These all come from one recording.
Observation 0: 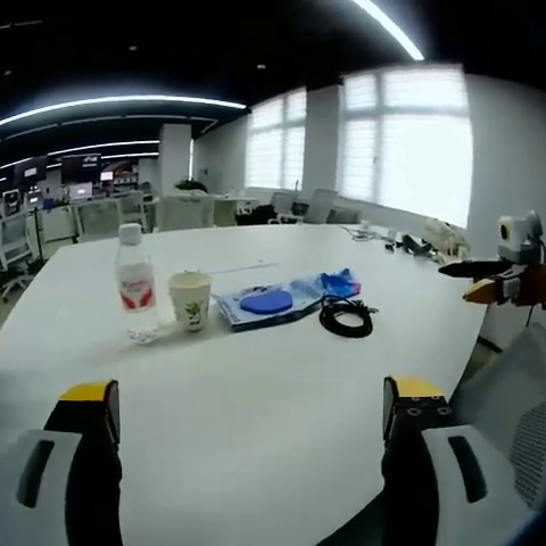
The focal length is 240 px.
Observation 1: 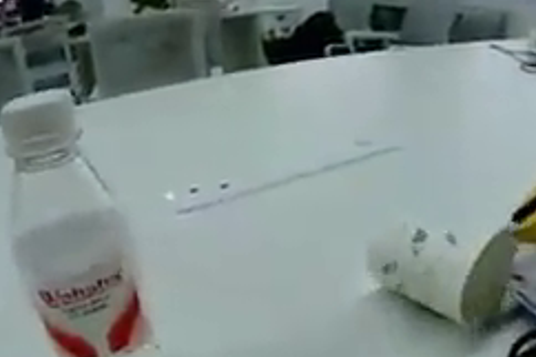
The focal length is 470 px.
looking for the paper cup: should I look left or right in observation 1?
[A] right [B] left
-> [A]
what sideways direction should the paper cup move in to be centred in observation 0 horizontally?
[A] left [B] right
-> [B]
